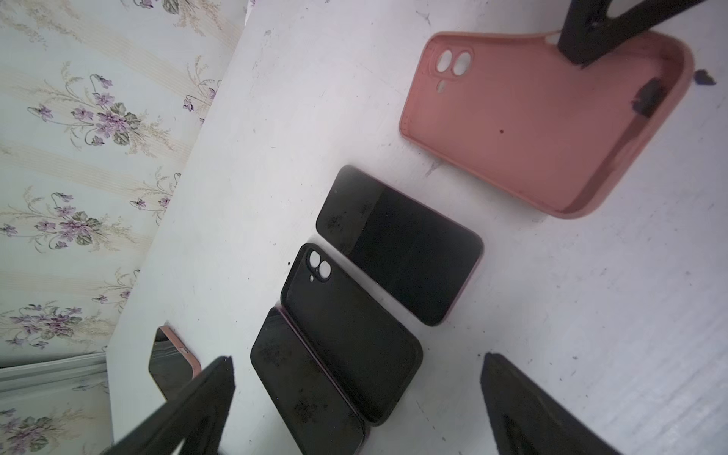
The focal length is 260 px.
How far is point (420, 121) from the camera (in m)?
0.218
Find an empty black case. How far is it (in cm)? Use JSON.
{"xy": [351, 334], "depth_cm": 22.3}
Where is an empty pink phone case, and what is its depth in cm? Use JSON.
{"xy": [532, 118], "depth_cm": 15.6}
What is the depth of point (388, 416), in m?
0.191
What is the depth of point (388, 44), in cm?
25.8
